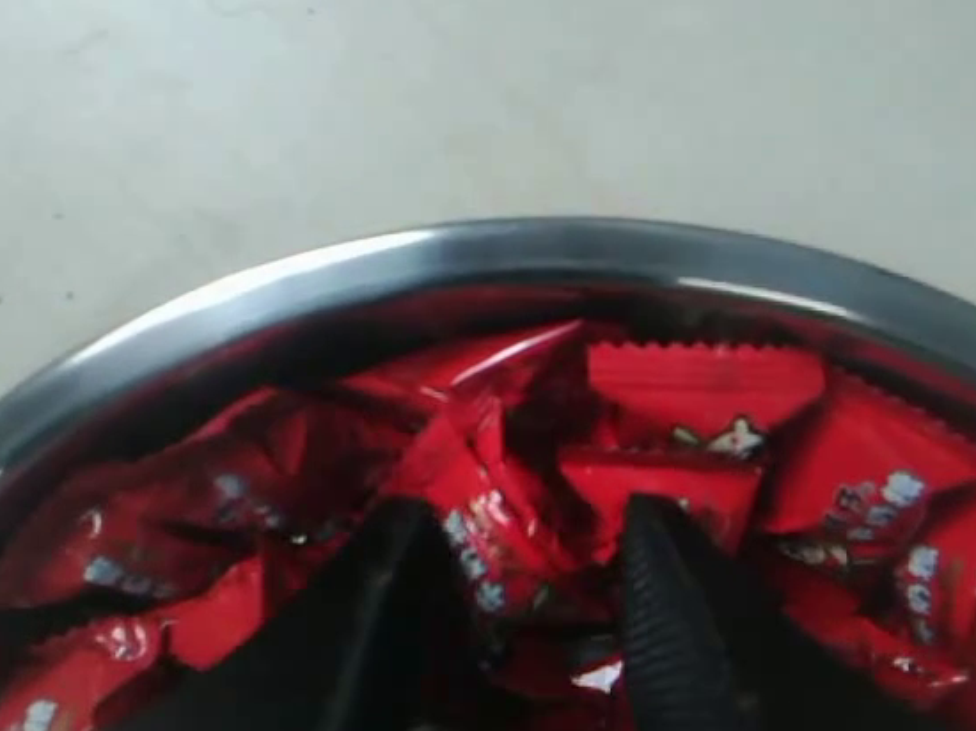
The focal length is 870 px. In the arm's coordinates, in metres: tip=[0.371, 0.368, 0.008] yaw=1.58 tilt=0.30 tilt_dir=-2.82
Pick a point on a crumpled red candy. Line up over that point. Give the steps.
Crumpled red candy: pixel (501, 511)
Where the gripper would land: (526, 556)
Offset right in the picture ≈ -0.002 m
Offset up in the picture ≈ 0.009 m
Picture right, in the arm's axes = (cos(yaw), sin(yaw)) = (cos(1.58), sin(1.58)) = (-0.009, 1.000)
Picture up, in the arm's axes = (-sin(yaw), cos(yaw)) = (-1.000, -0.009)
Move = offset right × picture right + offset up × picture up = -0.002 × (-0.009, 1.000) + 0.009 × (-1.000, -0.009) = (-0.009, -0.002) m
Goal = tip + move = (0.371, 0.368) + (-0.009, -0.002) = (0.362, 0.366) m
Length of the move = √((-0.009)² + (-0.002)²) = 0.009 m
Lined up to begin with (within 0.02 m)? 0.009 < 0.02, so yes
